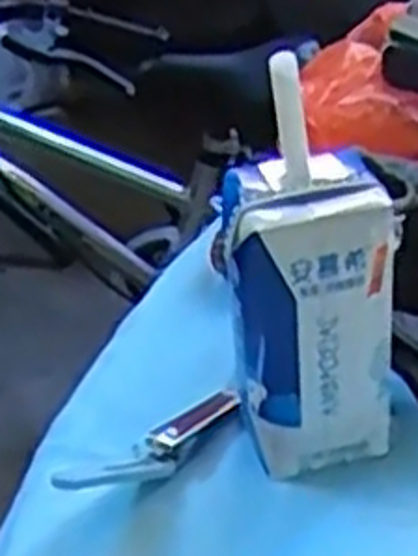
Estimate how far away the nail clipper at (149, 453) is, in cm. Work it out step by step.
Endpoints: (55, 488), (239, 396)
Physical size ~ 7.2 cm
Size in pixels = sqrt((239 - 55)**2 + (488 - 396)**2) = 206 px
Focal length ~ 1230 px
Depth = focal length * physical size / size in pixels = 1230 * 7.2 / 206 = 43.0 cm
